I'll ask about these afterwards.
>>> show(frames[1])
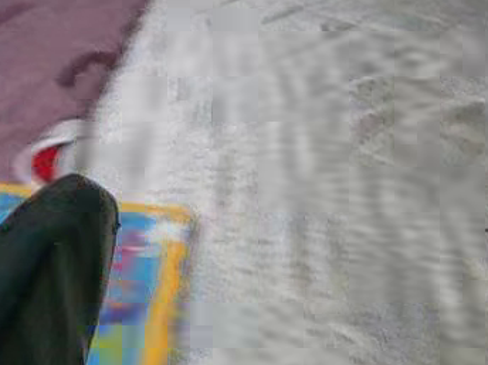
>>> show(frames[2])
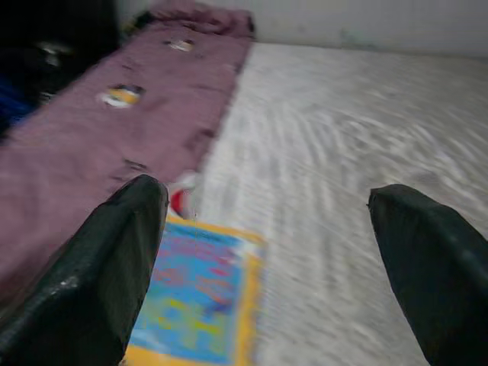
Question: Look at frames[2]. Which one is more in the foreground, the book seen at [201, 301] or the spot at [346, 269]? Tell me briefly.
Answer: The closer one is the book seen at [201, 301].

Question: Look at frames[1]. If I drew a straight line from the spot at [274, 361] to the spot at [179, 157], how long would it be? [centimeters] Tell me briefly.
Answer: Looks like 23.6 cm.

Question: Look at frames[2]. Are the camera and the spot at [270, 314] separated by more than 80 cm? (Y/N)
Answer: N

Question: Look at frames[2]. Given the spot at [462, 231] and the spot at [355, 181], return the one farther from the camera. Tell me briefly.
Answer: That would be the spot at [355, 181].

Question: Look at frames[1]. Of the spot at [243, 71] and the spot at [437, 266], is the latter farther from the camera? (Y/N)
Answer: N

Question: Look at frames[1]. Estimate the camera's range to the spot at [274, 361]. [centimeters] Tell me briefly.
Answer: Close to 36.4 cm.

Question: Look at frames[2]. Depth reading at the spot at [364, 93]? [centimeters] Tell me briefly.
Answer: Estimated at 89.6 cm.

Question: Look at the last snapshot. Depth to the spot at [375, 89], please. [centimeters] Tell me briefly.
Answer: The spot at [375, 89] sits about 92.4 cm away.

